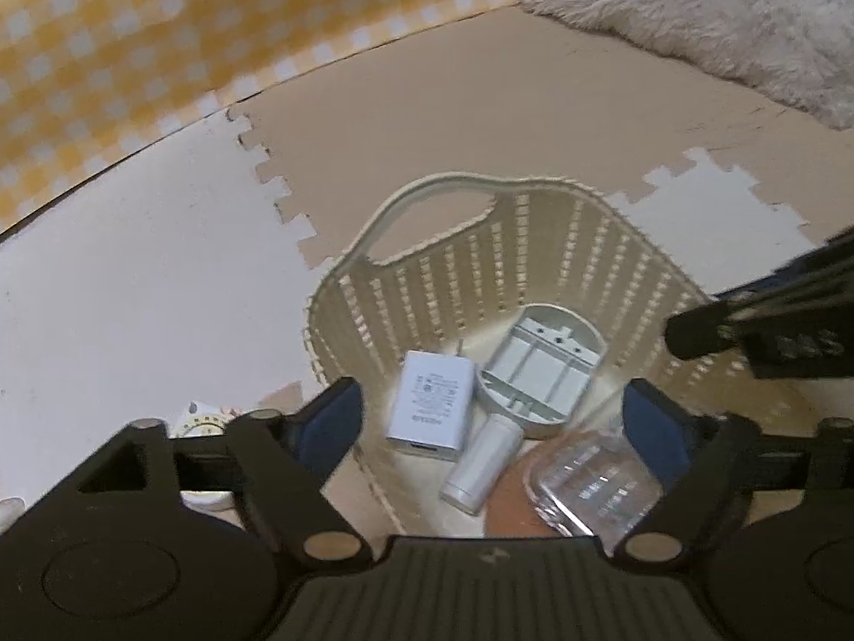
Horizontally in the photo, is the path from the basket at x=571, y=233 to the charger at x=431, y=404 to the right or to the left?
Left.
To bring the charger at x=431, y=404 over to the basket at x=571, y=233, does the robot need to move it down or up in the image?
Up.
is the charger at x=431, y=404 narrow enough for a gripper opening of 2.2 cm?
No.
